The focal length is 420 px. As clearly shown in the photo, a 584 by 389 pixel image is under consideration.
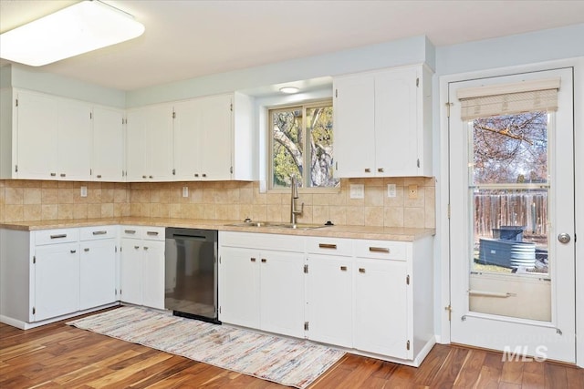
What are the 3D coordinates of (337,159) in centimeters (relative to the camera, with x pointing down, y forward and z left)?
(-29, 344, -37)

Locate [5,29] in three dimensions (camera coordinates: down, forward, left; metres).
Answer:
(-1.16, 2.93, 2.01)

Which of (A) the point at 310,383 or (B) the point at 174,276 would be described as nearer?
(A) the point at 310,383

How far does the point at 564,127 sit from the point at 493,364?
5.70 feet

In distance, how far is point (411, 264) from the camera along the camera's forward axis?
282cm

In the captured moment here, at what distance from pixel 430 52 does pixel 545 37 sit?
781 millimetres

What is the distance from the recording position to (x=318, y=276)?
10.4ft

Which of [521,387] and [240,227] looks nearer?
[521,387]

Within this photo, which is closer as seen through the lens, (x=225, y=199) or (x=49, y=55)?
(x=49, y=55)

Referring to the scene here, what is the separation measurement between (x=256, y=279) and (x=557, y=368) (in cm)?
224

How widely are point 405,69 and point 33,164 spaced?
3446 mm

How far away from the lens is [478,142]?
3.26m

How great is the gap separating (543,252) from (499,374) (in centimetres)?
94

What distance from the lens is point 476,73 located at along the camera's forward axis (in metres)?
3.20

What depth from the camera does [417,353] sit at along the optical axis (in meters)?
2.90

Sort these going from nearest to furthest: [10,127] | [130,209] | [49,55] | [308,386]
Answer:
[308,386]
[49,55]
[10,127]
[130,209]

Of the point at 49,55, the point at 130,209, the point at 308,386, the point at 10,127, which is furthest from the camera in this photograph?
the point at 130,209

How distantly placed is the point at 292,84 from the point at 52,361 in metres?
2.85

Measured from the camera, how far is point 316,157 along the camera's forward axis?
404cm

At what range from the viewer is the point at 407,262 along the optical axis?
2.83 metres

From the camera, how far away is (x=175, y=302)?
3939 millimetres

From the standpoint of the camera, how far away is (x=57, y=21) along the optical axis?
8.61ft

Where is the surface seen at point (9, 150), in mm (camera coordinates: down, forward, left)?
(-399, 3805, 2572)
